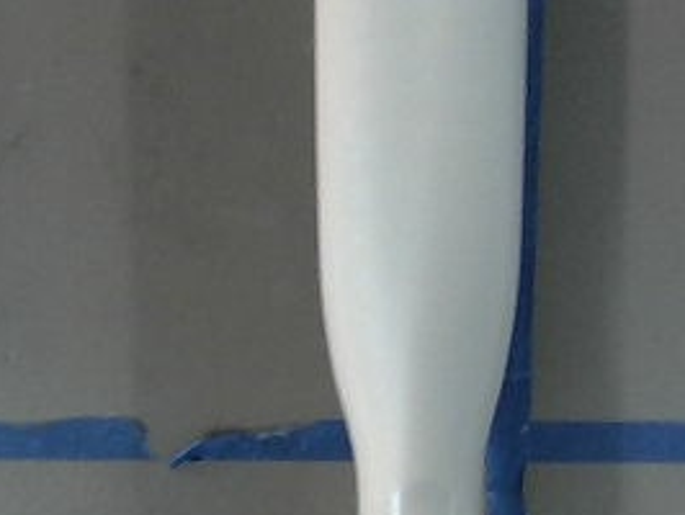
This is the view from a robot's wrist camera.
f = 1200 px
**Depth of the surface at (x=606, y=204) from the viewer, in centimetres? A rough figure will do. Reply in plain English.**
Around 28 centimeters.

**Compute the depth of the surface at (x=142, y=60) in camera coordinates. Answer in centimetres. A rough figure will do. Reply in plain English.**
The surface at (x=142, y=60) sits about 27 centimeters away.

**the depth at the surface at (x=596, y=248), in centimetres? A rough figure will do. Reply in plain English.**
Estimated at 28 centimeters.

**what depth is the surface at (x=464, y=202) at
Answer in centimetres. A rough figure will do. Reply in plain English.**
The surface at (x=464, y=202) sits about 22 centimeters away.

